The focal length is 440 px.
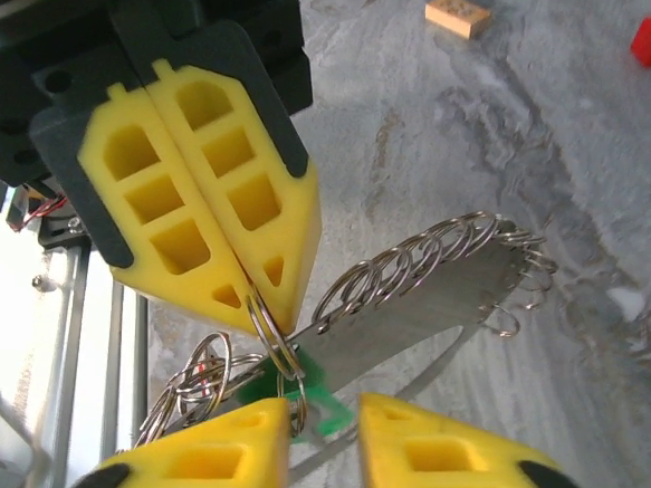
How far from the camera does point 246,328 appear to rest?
9.7 cm

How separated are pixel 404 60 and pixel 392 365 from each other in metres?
0.298

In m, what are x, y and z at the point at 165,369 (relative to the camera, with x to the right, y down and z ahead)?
(-0.100, 0.078, 0.269)

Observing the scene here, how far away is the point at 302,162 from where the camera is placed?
0.101 meters

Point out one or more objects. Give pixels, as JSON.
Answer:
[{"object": "green key", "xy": [316, 388]}, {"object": "keyring", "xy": [278, 346]}]

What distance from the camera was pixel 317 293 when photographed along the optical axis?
0.941 feet

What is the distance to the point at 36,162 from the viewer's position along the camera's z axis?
0.123 metres

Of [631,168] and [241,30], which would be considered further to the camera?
[631,168]

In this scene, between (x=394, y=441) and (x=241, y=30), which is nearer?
(x=394, y=441)

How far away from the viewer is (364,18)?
471mm

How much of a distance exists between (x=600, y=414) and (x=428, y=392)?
3.42 inches

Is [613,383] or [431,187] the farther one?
[431,187]

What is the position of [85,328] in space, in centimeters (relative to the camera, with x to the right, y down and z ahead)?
(-16.5, 5.8, 29.4)

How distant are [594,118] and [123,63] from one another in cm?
35.8

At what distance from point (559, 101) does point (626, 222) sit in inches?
4.98

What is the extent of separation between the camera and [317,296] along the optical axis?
28.5 cm

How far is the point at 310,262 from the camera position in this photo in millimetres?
109

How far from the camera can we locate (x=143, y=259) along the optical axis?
0.307 feet
